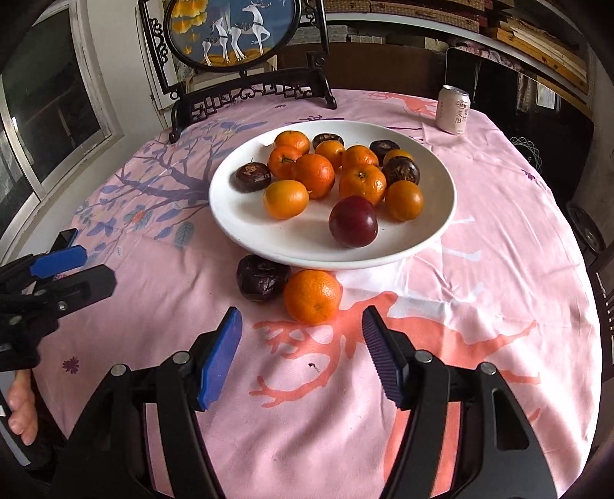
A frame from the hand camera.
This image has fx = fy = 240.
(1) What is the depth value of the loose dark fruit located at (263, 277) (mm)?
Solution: 168 millimeters
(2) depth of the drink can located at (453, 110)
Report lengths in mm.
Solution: 311 millimeters
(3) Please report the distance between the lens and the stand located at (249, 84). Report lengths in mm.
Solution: 442 millimeters
